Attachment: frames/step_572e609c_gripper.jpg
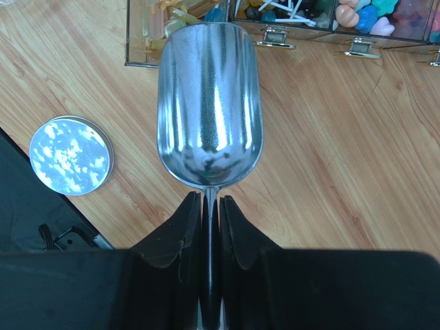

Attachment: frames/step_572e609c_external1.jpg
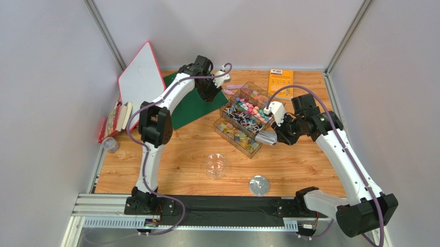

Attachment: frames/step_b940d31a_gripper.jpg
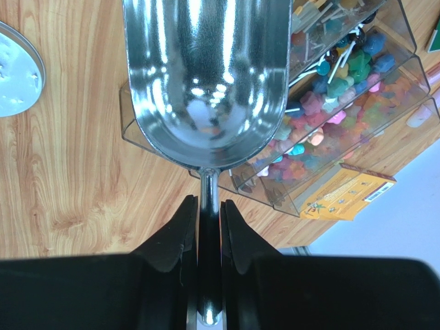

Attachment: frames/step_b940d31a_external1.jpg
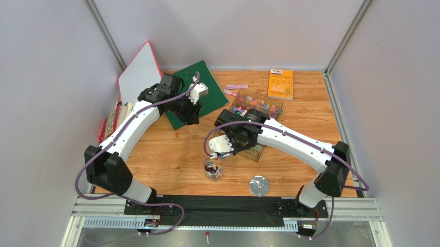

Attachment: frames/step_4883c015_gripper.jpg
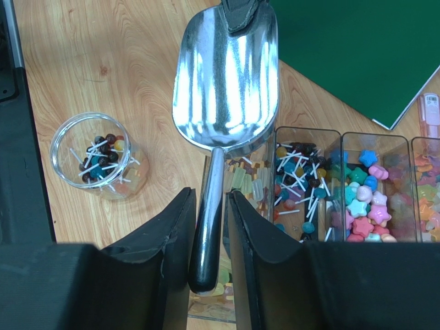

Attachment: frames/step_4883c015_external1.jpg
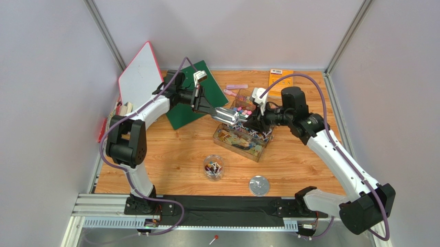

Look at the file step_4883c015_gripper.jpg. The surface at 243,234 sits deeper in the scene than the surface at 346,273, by 6 cm.
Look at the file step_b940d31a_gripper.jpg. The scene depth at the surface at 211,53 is 11 cm.
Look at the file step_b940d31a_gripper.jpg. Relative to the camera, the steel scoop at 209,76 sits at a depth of 11 cm.
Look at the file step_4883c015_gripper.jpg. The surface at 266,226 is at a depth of 10 cm.
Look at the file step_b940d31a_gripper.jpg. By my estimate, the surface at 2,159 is 30 cm from the camera.
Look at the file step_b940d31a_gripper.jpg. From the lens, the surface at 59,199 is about 38 cm away.
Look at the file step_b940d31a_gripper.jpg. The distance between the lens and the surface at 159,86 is 11 cm.
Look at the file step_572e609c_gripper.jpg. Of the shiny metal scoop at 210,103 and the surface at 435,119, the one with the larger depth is the surface at 435,119.
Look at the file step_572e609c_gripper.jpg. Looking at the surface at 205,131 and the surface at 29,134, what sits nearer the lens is the surface at 205,131.
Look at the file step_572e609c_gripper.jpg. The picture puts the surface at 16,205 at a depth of 33 cm.
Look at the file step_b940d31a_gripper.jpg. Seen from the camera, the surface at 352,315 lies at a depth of 3 cm.
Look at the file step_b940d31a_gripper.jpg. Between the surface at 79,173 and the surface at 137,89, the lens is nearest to the surface at 137,89.
